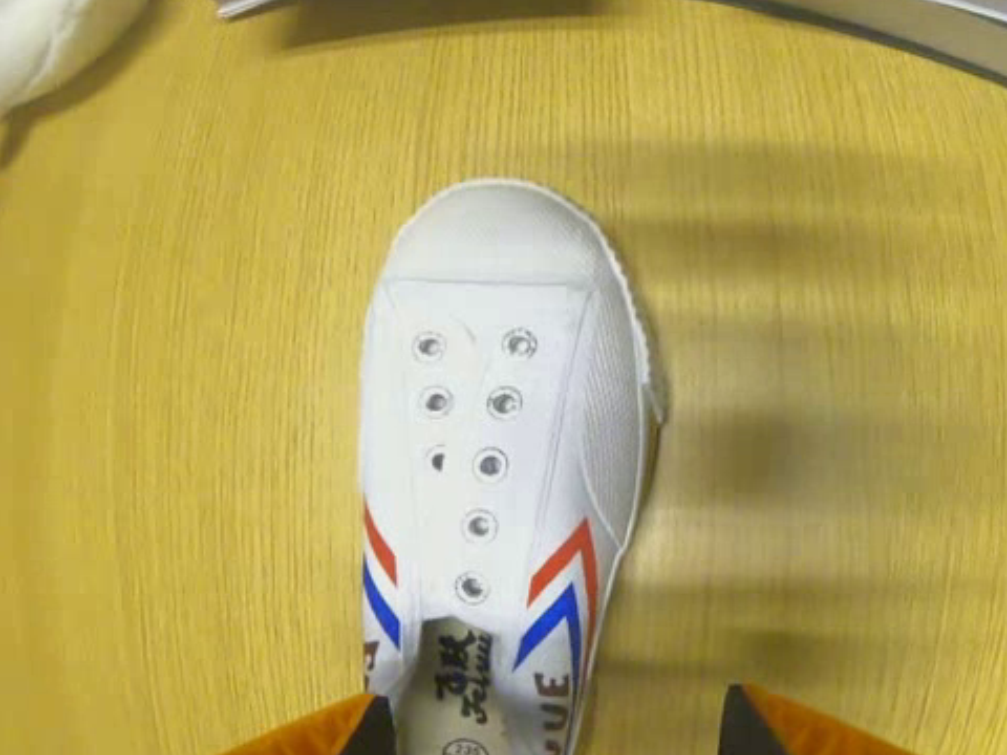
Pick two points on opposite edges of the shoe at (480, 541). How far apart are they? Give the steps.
Physical span ≈ 7.4 cm
Edge pixels: (363, 541), (628, 541)
Span in the image = 628 - 363 = 265 px
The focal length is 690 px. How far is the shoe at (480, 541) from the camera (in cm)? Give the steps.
Depth = focal length × physical span / span in the image = 690 × 7.4 / 265 = 19.3 cm
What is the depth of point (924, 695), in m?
0.199
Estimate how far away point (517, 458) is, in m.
0.180
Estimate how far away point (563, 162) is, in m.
0.234
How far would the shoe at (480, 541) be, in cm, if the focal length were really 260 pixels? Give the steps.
Depth = focal length × physical span / span in the image = 260 × 7.4 / 265 = 7.3 cm
